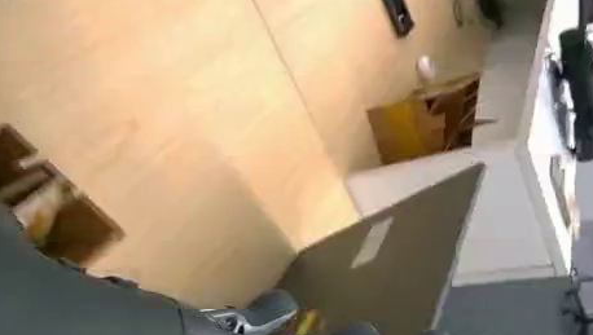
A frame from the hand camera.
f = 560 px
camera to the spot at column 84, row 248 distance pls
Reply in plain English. The estimated depth of the spot at column 84, row 248 from the camera is 29.4 centimeters.
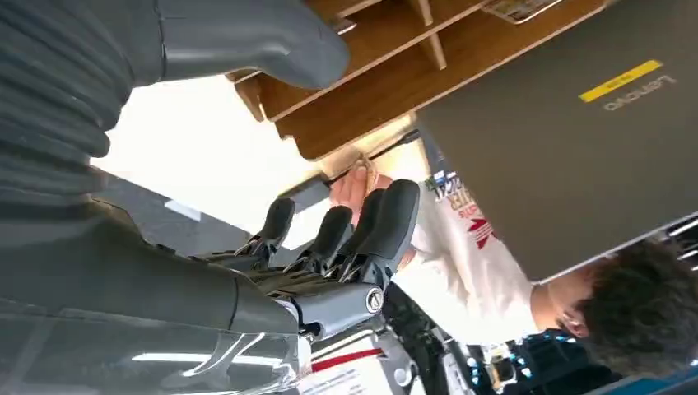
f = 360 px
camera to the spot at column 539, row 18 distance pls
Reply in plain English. The estimated depth of the spot at column 539, row 18 from the camera is 19.6 centimeters.
